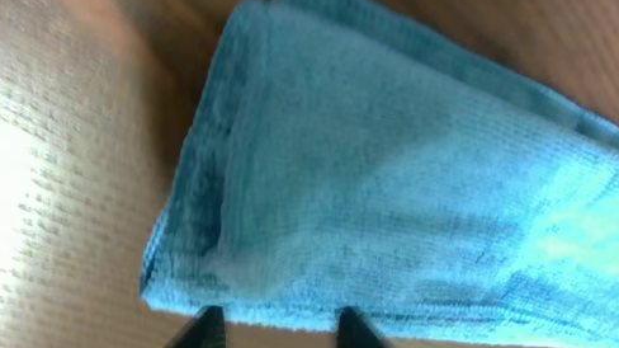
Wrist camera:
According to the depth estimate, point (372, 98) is 5 inches from the camera.
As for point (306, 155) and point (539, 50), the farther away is point (539, 50).
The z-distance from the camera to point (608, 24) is 7 inches.
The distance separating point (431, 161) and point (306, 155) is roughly 2 inches.
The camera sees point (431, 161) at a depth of 6 inches.
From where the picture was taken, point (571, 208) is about 7 inches away.
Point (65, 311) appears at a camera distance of 5 inches.
